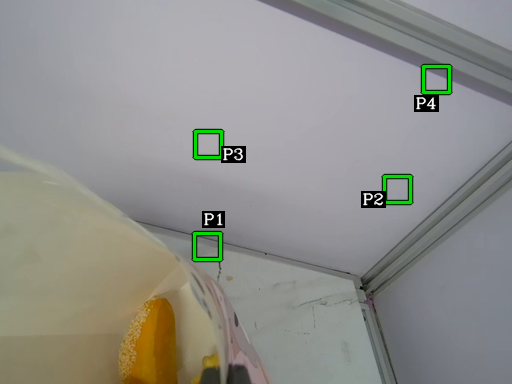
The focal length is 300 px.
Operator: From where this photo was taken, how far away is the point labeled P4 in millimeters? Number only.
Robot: 396
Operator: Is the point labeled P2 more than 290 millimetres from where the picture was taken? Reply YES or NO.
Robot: YES
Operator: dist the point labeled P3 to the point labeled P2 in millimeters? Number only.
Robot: 304
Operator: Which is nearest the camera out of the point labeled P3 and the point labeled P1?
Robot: point labeled P3
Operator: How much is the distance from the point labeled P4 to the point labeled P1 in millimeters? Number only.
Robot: 393
